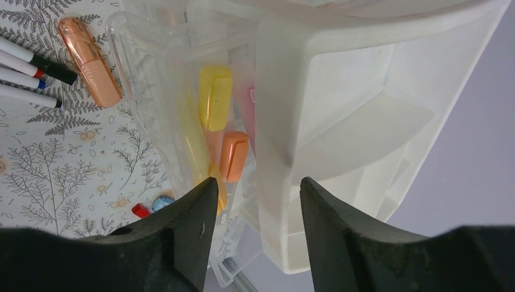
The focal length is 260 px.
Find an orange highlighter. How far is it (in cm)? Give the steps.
Pixel: (95, 73)
Edge pixels: (77, 67), (100, 55)
Size in pixels = √((100 - 77)² + (67 - 55)²) = 26 px
Actual size ≈ 2.3 cm
Depth = focal length × actual size / size in pixels = 260 × 2.3 / 26 = 23.0 cm
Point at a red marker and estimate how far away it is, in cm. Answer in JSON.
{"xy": [23, 69], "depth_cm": 21.8}
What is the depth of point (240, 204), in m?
0.281
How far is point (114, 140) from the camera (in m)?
0.312
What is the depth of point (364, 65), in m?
0.208
